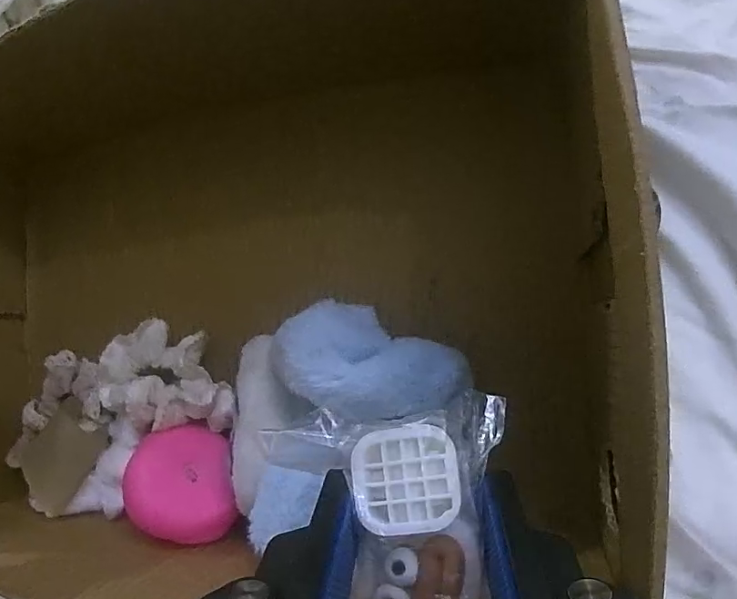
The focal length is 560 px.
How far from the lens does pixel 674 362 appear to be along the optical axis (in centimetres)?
19.7

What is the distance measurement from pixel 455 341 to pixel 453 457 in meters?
0.100

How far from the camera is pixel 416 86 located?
0.698 feet

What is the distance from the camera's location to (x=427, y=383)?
165 millimetres

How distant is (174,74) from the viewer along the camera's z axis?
19.6 cm

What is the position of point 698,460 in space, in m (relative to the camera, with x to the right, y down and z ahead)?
(0.123, 0.059, 0.177)

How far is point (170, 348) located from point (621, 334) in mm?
170

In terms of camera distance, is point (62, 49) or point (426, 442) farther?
point (62, 49)

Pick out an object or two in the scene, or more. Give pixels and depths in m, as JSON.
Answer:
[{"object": "bagged toy", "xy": [421, 537], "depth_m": 0.101}]

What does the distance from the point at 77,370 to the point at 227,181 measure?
0.113 meters

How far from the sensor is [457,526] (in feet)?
0.332

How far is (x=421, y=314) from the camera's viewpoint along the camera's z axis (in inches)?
8.07

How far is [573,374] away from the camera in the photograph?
187 millimetres

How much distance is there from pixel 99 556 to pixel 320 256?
14.3cm

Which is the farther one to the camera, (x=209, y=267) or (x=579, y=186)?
(x=209, y=267)

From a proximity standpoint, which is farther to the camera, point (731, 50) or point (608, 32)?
point (731, 50)

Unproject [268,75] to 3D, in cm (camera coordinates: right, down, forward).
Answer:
(-4.0, -8.8, 20.7)

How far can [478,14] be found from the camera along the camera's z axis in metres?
0.165
